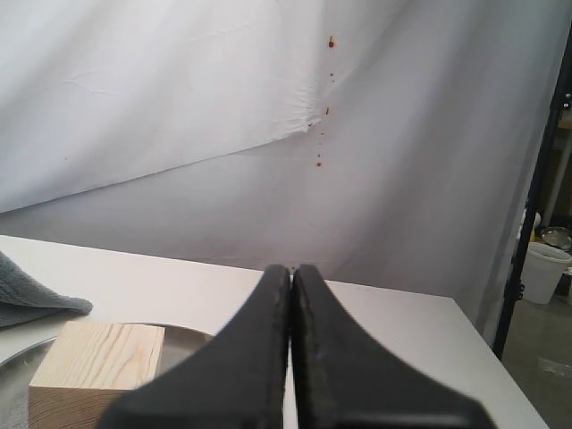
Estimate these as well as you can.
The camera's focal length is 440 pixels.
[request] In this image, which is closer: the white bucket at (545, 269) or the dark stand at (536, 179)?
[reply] The dark stand
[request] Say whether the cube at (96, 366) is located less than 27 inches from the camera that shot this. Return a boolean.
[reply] True
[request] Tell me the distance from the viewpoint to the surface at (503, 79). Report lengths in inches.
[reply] Approximately 36.2 inches
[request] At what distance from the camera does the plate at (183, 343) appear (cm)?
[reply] Approximately 49.0 centimetres
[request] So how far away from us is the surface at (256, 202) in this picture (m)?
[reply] Approximately 0.972 metres
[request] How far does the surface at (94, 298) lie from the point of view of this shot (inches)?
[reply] Approximately 21.9 inches
